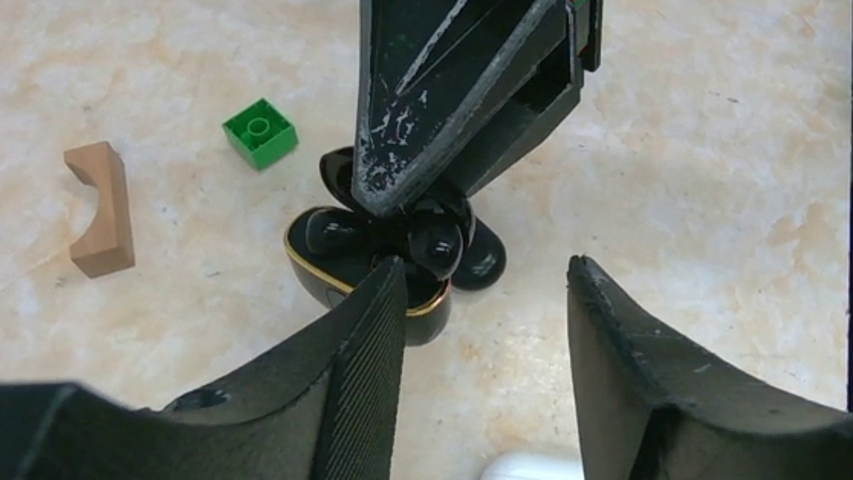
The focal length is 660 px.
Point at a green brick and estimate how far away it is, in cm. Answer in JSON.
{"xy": [259, 130], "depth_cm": 41.7}
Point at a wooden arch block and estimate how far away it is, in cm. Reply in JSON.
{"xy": [106, 245], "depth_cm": 35.5}
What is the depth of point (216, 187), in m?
0.408
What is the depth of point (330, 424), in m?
0.074
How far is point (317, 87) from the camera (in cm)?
45.5
